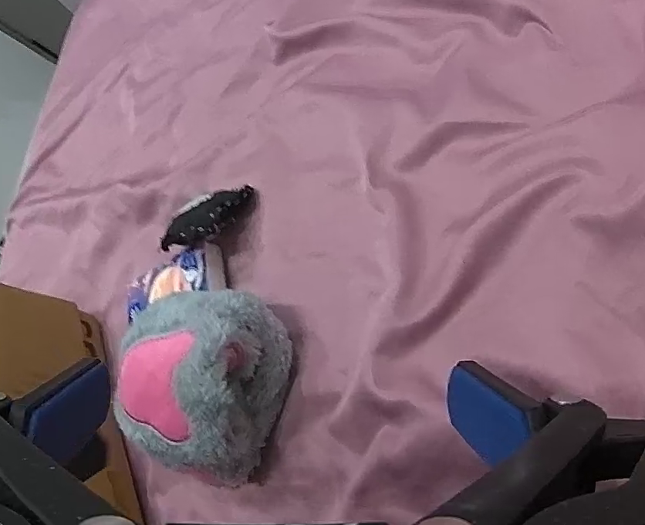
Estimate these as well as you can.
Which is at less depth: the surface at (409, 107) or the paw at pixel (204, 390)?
paw at pixel (204, 390)
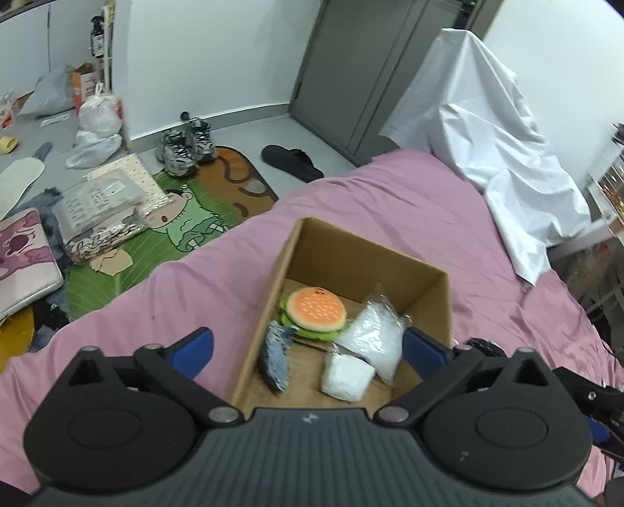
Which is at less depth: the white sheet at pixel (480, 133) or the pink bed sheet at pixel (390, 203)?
pink bed sheet
